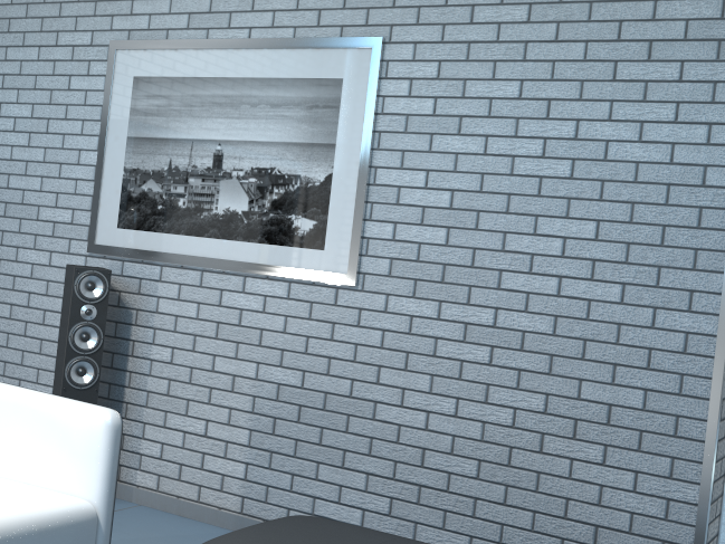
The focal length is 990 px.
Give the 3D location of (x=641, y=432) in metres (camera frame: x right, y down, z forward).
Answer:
(0.97, 0.56, 3.41)

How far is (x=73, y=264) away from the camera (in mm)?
4821

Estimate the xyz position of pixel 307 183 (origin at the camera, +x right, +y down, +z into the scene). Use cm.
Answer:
(-23, -37, 414)

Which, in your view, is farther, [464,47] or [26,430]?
[464,47]

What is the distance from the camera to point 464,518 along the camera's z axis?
12.2 ft

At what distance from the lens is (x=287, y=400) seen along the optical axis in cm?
416

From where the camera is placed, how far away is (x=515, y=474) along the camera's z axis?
3.64 m

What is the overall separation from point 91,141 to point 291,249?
130cm

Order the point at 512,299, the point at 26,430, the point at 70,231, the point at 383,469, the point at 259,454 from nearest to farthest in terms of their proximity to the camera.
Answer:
the point at 26,430, the point at 512,299, the point at 383,469, the point at 259,454, the point at 70,231

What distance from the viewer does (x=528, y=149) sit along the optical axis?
367 cm

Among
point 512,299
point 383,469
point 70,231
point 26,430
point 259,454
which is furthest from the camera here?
point 70,231

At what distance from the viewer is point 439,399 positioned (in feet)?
12.5

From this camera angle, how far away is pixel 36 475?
3.25 meters

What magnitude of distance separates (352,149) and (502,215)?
2.35ft

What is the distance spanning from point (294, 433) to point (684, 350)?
164 cm

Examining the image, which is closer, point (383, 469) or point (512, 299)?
point (512, 299)

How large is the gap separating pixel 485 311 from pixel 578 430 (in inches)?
22.1

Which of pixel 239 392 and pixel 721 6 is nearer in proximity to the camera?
pixel 721 6

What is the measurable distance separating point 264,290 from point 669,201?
5.72 feet

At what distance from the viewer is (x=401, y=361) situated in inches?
153

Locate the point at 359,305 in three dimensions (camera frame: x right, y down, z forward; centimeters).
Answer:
(-1, 14, 401)

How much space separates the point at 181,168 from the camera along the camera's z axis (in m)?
4.49

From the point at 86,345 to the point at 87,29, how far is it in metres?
1.57
